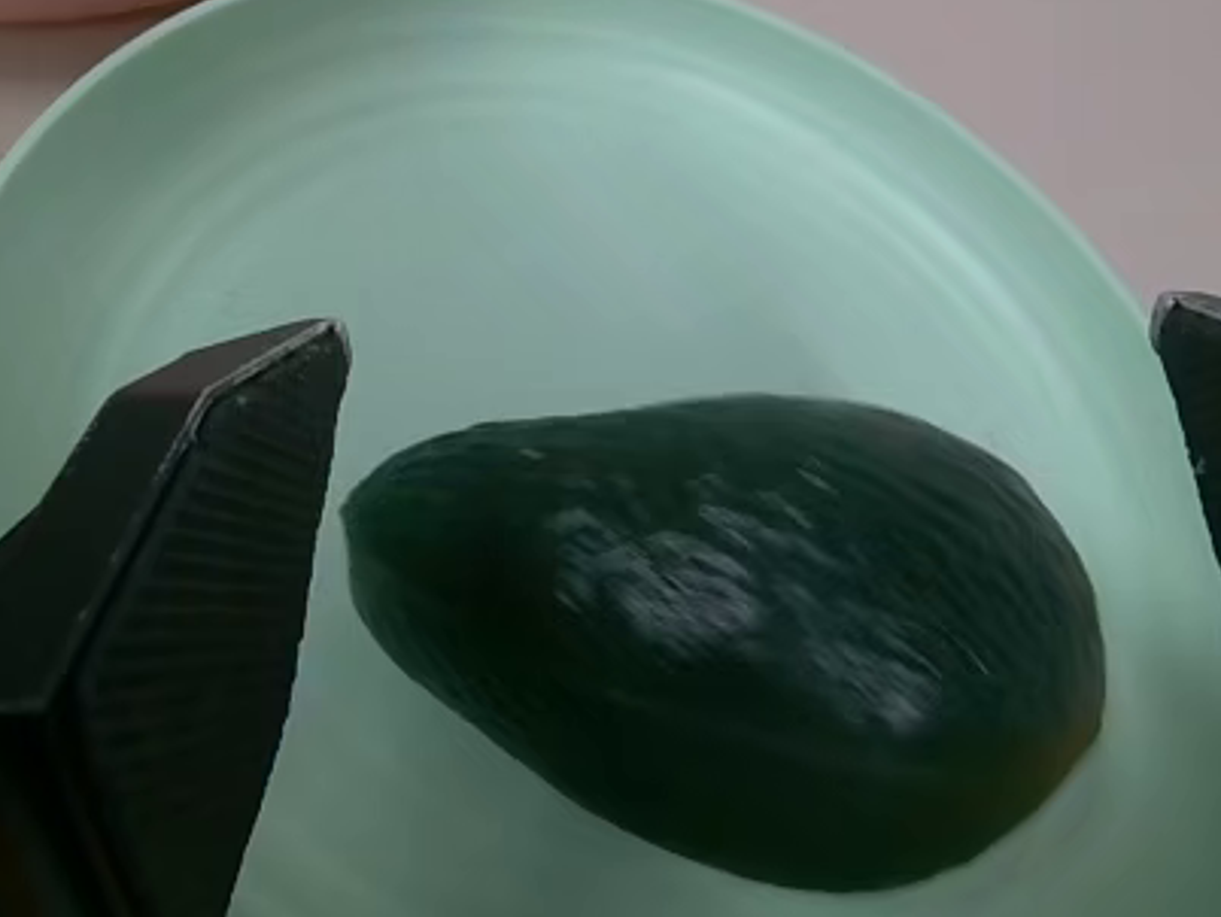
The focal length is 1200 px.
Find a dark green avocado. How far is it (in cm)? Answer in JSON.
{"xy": [745, 636], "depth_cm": 11.6}
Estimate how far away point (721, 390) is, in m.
0.193
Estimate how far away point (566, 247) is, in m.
0.201
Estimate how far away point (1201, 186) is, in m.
0.281
